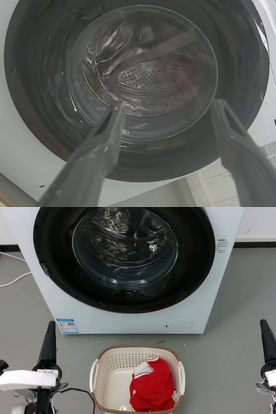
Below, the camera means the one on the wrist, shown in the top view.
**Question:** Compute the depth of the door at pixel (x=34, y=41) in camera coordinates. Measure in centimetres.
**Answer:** 40.1 centimetres

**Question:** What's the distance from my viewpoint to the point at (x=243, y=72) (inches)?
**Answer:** 15.9 inches

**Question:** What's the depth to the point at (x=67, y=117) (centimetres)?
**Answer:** 48.7 centimetres

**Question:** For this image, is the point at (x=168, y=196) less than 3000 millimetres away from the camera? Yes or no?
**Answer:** yes

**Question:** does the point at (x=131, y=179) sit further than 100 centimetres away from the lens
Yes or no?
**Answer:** no

